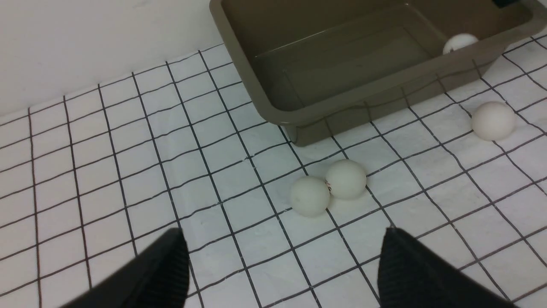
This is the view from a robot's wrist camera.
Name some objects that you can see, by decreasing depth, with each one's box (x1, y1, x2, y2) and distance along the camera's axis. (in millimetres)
- brown plastic bin: [210, 0, 547, 146]; 497 mm
- white ball: [443, 33, 479, 54]; 427 mm
- white ball: [471, 101, 516, 141]; 392 mm
- white ball: [325, 160, 367, 200]; 367 mm
- white ball: [290, 176, 330, 217]; 360 mm

